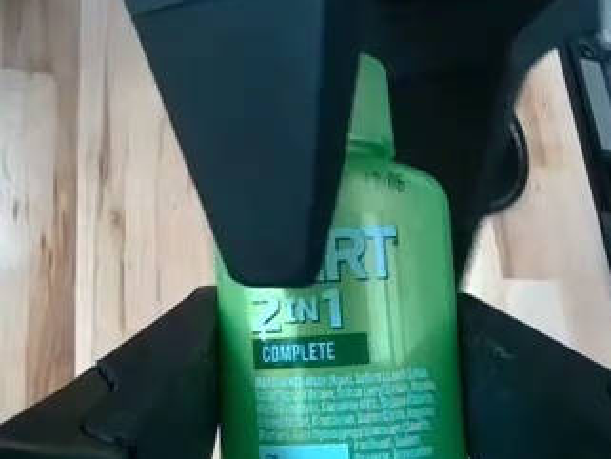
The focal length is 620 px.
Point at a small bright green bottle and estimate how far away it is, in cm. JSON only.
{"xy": [322, 389], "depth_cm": 8.6}
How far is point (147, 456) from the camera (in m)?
0.06
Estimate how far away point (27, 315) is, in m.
0.22
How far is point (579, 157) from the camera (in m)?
0.39
